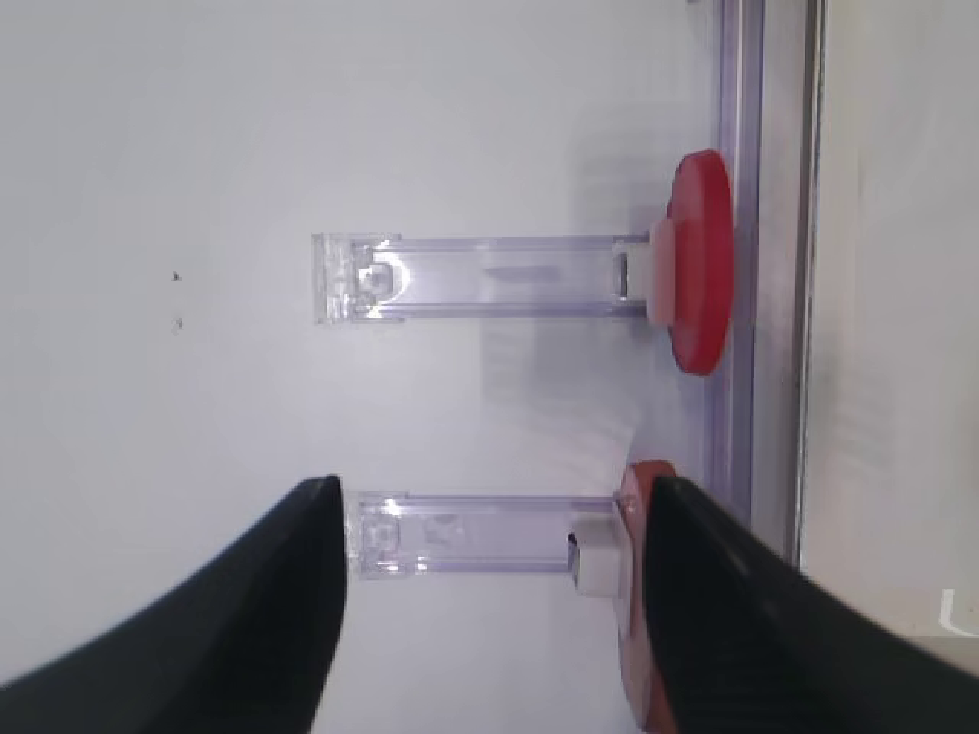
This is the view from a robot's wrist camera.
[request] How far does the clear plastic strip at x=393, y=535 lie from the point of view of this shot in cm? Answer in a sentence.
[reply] It's 33.5 centimeters away.
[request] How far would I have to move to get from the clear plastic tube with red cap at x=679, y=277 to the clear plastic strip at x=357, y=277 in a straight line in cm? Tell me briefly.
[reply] 13.8 centimeters or so.
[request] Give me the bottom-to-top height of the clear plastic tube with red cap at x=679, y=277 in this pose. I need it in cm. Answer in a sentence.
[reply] Its top is 8.3 centimeters up.
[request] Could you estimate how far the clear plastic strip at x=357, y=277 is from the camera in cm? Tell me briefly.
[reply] 32.4 centimeters or so.
